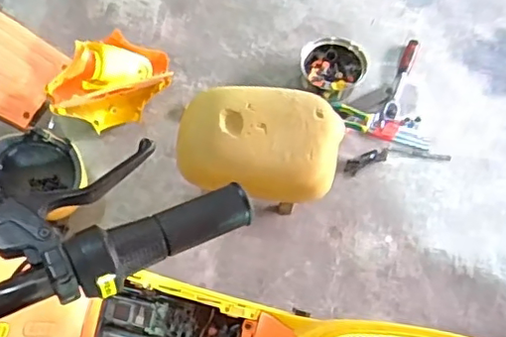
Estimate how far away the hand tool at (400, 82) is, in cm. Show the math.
Edges: (409, 40), (393, 119)
True size parallel to the image plane: about 21.2 cm
Apparent size = sqrt((409 - 393)^2 + (119 - 40)^2) = 81 px
Focal length: about 580 px
Distance from the camera = focal length * true size / apparent size = 580 * 21.2 / 81 = 151.8 cm
